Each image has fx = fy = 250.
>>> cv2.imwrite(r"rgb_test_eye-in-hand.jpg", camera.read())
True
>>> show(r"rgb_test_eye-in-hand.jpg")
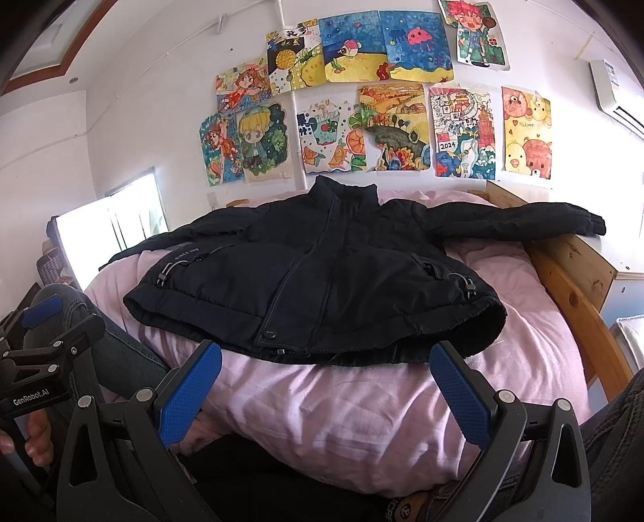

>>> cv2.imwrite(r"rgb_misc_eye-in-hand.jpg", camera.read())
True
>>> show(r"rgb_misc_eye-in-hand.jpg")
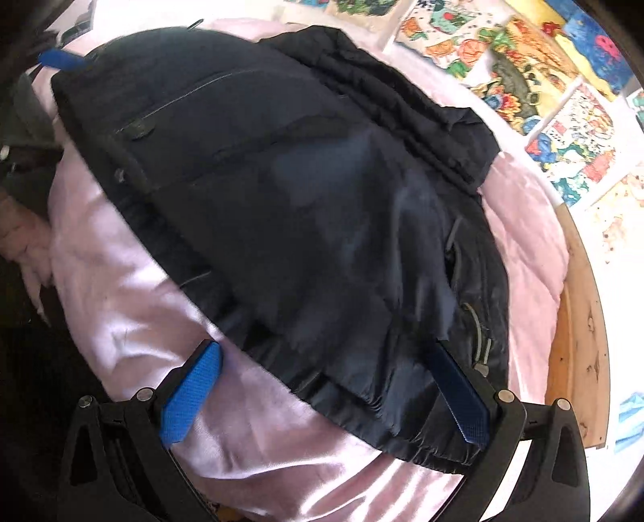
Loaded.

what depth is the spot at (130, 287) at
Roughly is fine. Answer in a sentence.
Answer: The distance from the camera to the spot at (130, 287) is 11 cm.
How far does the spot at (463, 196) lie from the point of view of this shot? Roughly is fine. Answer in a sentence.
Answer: The camera is separated from the spot at (463, 196) by 32 cm.
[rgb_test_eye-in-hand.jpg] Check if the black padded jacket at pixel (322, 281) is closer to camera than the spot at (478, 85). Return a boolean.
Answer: true
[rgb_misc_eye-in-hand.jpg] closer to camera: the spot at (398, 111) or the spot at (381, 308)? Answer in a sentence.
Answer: Of the spot at (381, 308) and the spot at (398, 111), the one nearer the lens is the spot at (381, 308).
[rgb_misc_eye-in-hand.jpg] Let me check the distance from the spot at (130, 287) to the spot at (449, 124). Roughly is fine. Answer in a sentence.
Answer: A string stretched from the spot at (130, 287) to the spot at (449, 124) would measure 49 cm.
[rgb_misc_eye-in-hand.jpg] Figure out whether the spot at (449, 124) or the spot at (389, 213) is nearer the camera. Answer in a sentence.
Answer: Of the spot at (389, 213) and the spot at (449, 124), the lower depth value goes to the spot at (389, 213).
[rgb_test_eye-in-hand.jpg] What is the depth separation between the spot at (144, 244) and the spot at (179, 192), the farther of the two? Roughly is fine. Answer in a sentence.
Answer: The camera's distance to the spot at (179, 192) is greater than its distance to the spot at (144, 244) by 79 cm.
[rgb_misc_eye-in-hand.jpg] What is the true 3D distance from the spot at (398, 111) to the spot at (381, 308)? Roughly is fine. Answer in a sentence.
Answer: The estimated distance from the spot at (381, 308) to the spot at (398, 111) is 33 cm.
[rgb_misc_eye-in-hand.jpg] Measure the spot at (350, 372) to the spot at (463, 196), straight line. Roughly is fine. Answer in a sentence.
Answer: The estimated distance from the spot at (463, 196) to the spot at (350, 372) is 33 cm.
